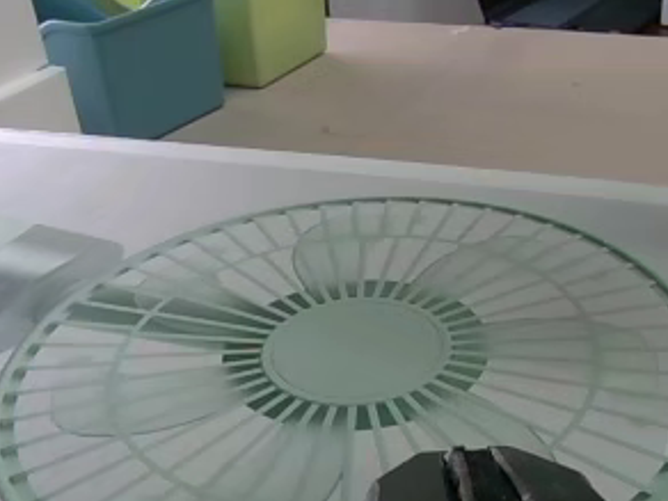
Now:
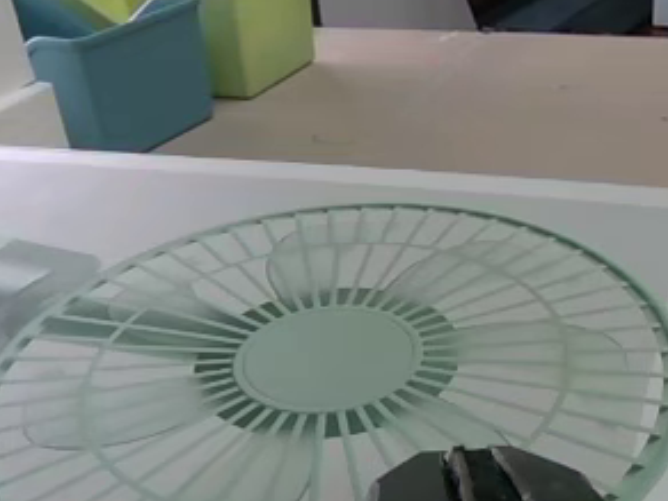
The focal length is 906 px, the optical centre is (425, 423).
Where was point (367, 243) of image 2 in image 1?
[392, 236]
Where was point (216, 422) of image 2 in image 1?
[245, 412]
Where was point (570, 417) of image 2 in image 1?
[601, 414]
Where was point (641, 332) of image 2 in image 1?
out of view
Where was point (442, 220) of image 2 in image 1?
[467, 215]
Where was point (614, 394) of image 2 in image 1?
[644, 392]
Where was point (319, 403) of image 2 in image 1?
[348, 395]
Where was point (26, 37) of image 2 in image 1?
[40, 20]
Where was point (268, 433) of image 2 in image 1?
[298, 424]
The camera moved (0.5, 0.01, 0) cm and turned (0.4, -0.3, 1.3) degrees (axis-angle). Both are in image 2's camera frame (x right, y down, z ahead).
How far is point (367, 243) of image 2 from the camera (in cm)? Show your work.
Same point in image 1: (392, 236)
Lens distortion: small
Corrected for the turn = (392, 236) rotated by (-0.4, 0.3, -1.3) degrees = (393, 243)
Parallax in x = 393 − 367 = 26 px
Pixels from centre = 393 − 425 = -32 px
Depth = (focal length × move right − pixels from centre × move ahead) ÷ parallax = (906 × 0.5 − (-32) × 0) ÷ 26 = (453 − 0) ÷ 26 = 453 ÷ 26 = 17.4 cm
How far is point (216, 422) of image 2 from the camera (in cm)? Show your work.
Same point in image 1: (245, 412)
Lens distortion: small
Corrected for the turn = (245, 412) rotated by (-0.4, 0.3, -1.3) degrees = (250, 422)
Parallax in x = 250 − 216 = 34 px
Pixels from centre = 250 − 425 = -175 px
Depth = (focal length × move right − pixels from centre × move ahead) ÷ parallax = (906 × 0.5 − (-175) × 0) ÷ 34 = (453 − 0) ÷ 34 = 453 ÷ 34 = 13.3 cm
